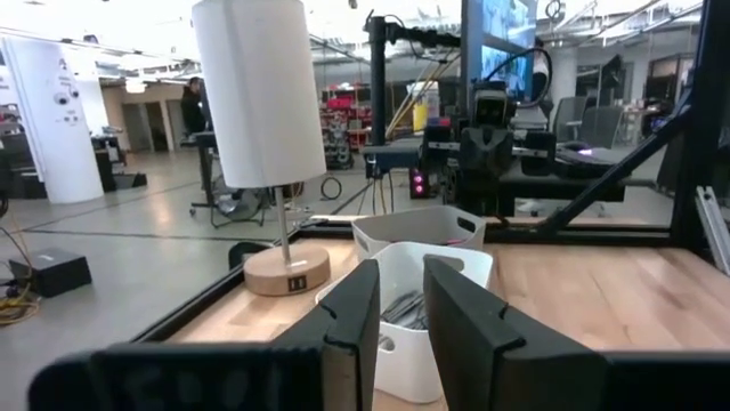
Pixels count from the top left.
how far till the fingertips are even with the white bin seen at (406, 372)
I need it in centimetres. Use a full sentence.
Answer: Ignoring sideways offset, the white bin seen at (406, 372) is ahead of the fingertips along the tool axis by 16.0 centimetres.
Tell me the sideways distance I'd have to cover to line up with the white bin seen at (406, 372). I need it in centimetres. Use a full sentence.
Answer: The lateral move that lines the hand up with the white bin seen at (406, 372) is 2.3 centimetres to the right.
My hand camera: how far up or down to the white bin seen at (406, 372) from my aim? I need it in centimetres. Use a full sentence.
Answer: According to the wrist camera, the white bin seen at (406, 372) sits relative to the claw's center line at 19.1 centimetres down.
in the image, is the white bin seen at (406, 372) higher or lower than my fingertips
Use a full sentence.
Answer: In the image, the white bin seen at (406, 372) appears lower than the fingertips.
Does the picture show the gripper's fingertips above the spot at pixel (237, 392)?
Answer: Yes.
